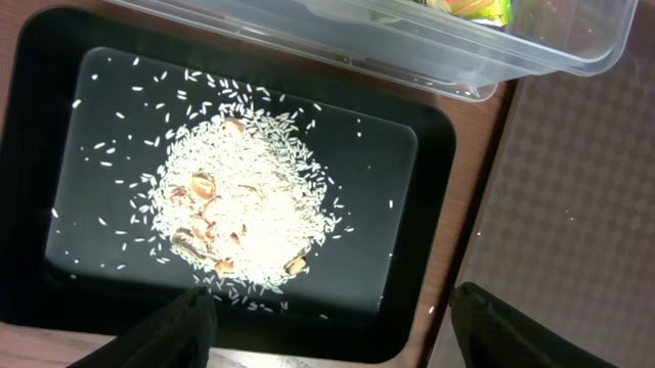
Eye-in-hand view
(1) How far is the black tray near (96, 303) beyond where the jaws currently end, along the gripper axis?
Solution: 0.098 metres.
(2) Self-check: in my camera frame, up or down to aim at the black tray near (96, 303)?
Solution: Down.
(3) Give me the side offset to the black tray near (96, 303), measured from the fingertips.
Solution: Left by 0.162 metres.
